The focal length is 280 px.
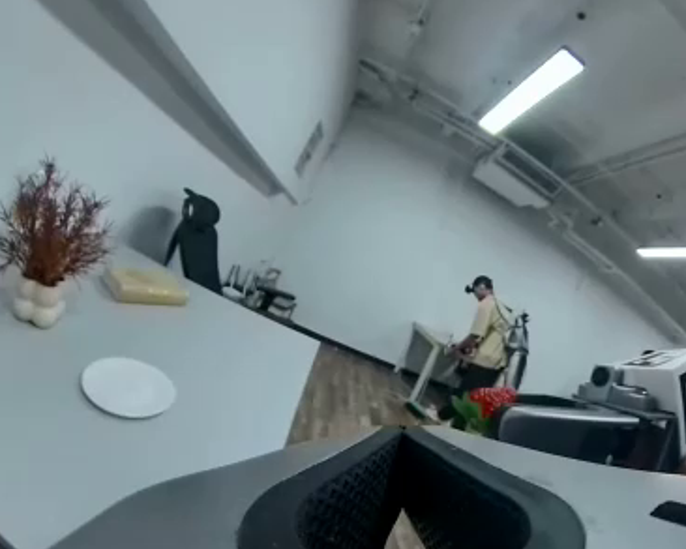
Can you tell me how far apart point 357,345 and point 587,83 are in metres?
3.814

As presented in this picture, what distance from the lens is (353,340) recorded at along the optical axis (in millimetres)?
3665

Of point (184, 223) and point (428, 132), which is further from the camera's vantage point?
point (428, 132)

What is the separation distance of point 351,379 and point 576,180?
12.000 ft

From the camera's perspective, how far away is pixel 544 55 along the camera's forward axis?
158.7cm

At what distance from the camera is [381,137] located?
352.1 cm

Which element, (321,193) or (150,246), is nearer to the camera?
(150,246)

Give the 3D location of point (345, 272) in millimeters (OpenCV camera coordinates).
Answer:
(33, -25, 3608)

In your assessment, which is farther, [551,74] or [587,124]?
[587,124]

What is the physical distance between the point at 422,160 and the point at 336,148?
3.738 feet

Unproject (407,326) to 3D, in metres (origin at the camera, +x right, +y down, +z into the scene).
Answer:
(0.852, 0.703, 3.649)

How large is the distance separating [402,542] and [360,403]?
4.219 ft

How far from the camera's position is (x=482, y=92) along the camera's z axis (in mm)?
2461

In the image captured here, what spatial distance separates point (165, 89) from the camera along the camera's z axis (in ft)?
3.250

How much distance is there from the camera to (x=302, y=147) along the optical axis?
2.594m

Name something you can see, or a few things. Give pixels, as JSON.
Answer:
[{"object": "plate", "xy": [126, 385]}]

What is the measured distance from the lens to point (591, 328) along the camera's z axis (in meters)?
3.597

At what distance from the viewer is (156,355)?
0.532m
